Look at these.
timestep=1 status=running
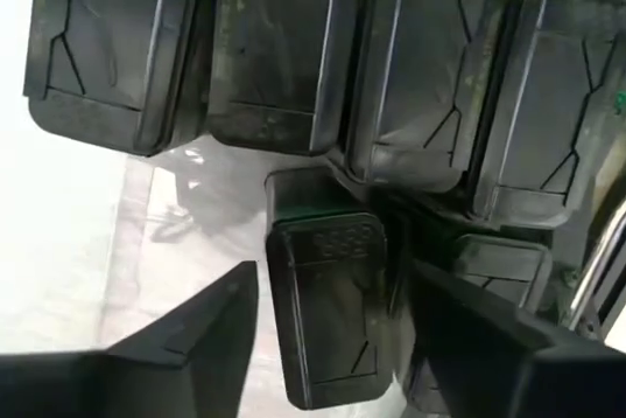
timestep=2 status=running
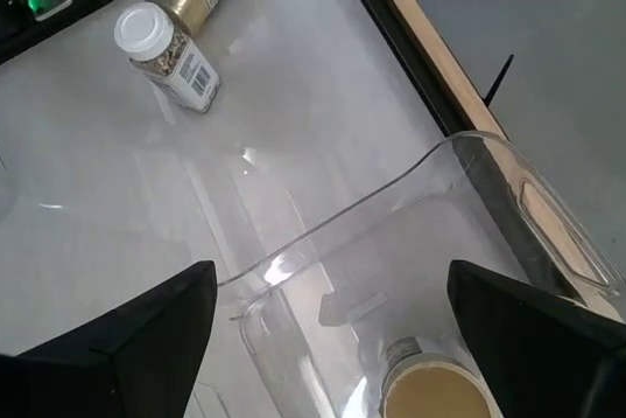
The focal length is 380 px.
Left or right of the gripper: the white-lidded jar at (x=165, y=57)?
left
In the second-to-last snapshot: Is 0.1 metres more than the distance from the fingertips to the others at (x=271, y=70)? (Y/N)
Y.
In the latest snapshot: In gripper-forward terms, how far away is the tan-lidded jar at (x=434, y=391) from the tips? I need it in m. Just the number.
0.062
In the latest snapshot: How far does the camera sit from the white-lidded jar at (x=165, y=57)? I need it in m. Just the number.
0.309
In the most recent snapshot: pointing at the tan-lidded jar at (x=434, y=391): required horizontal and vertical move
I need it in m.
0.063 right, 0.108 down
